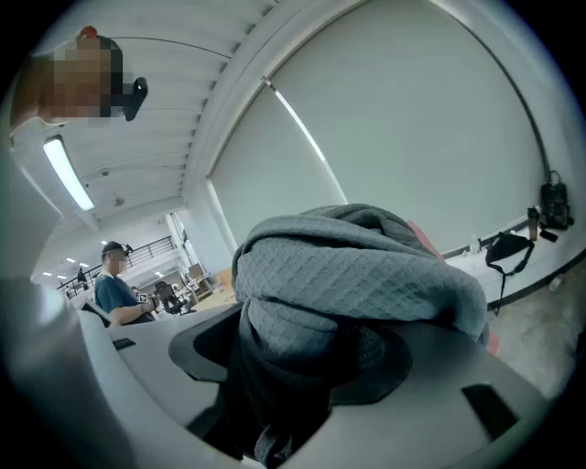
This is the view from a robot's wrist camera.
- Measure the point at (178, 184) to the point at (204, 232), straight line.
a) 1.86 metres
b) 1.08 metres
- b)
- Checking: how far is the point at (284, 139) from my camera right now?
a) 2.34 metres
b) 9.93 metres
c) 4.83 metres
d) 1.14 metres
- d)
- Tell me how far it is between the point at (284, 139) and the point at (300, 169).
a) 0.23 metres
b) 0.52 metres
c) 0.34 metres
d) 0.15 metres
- c)
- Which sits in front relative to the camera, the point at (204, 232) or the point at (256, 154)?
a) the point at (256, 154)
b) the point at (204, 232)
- a)
